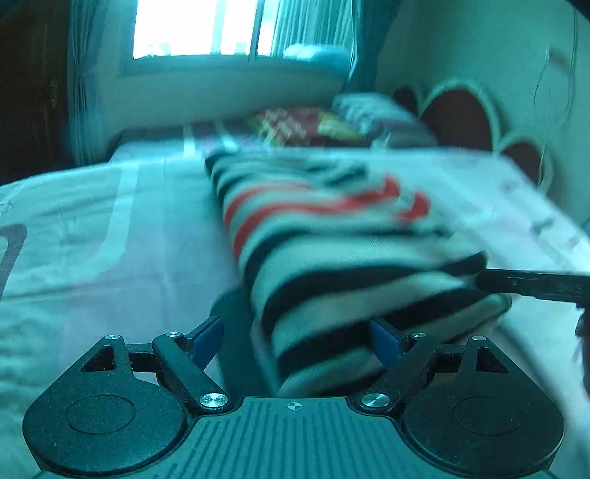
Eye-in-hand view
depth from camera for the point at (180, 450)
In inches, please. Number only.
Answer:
1.8
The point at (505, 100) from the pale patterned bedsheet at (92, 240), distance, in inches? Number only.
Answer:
76.0
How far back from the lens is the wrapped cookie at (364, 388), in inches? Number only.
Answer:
no wrapped cookie in this image
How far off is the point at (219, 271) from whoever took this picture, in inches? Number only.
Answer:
9.2
